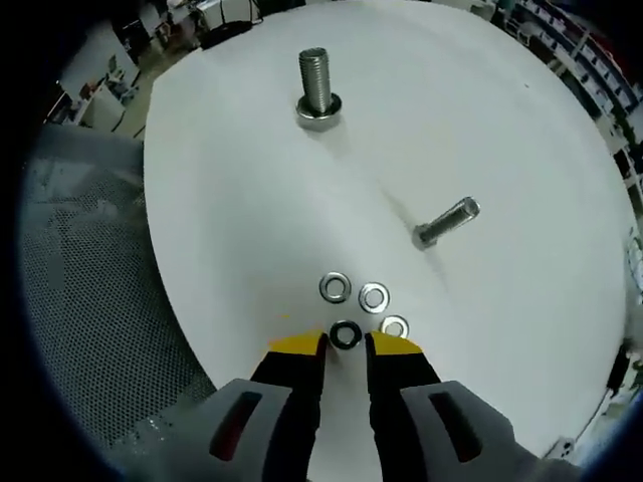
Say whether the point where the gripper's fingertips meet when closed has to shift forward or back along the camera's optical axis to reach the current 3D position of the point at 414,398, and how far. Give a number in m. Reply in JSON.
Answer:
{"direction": "back", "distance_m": 0.078}

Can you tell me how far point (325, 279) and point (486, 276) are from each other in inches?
4.67

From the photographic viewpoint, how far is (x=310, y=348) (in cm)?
8.6

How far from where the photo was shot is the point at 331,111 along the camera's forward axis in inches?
5.52

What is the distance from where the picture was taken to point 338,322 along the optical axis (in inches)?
4.92

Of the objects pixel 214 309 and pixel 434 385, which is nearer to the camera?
pixel 434 385

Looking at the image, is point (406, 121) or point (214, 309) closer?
point (214, 309)

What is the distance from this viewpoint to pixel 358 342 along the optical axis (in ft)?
0.401

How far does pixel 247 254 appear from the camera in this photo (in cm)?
13.5

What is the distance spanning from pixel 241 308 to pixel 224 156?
12.5cm

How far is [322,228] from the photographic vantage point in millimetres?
138

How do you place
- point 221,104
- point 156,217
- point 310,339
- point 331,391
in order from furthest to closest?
1. point 221,104
2. point 156,217
3. point 331,391
4. point 310,339

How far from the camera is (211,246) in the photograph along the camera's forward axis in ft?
0.449

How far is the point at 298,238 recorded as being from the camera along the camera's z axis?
0.449ft

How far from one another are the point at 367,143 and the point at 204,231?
0.467 ft

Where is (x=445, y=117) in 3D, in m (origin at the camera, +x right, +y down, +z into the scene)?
(0.104, -0.117, 0.159)

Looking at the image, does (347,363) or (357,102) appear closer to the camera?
(347,363)

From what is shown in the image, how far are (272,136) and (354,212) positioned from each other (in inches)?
3.74

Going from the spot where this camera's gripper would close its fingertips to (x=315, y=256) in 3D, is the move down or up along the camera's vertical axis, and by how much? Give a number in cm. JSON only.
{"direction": "up", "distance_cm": 4.5}

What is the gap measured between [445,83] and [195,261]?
309mm

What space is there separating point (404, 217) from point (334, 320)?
0.082 metres

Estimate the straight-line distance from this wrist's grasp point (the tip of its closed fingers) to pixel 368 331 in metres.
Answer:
0.010

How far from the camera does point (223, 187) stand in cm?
14.7

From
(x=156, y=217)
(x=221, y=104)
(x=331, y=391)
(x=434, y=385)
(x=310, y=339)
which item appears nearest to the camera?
(x=434, y=385)

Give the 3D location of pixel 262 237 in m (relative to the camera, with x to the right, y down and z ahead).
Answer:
(-0.050, -0.002, 0.137)

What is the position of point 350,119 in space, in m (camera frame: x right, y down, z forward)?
(0.011, -0.101, 0.158)

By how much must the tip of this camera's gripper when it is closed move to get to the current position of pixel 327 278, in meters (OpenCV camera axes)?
(-0.017, -0.032, 0.003)
